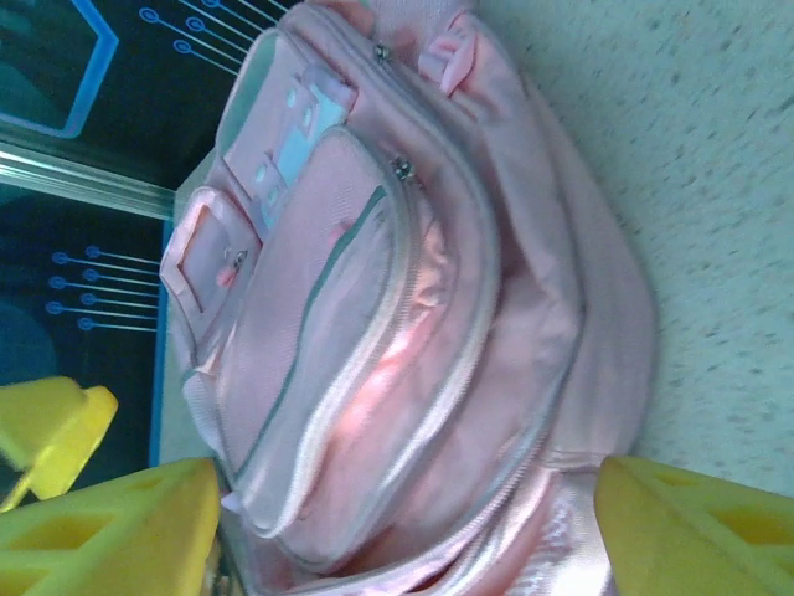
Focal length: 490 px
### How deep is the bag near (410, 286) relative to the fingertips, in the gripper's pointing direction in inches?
4.3 inches.

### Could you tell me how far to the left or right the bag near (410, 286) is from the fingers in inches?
0.1 inches right.

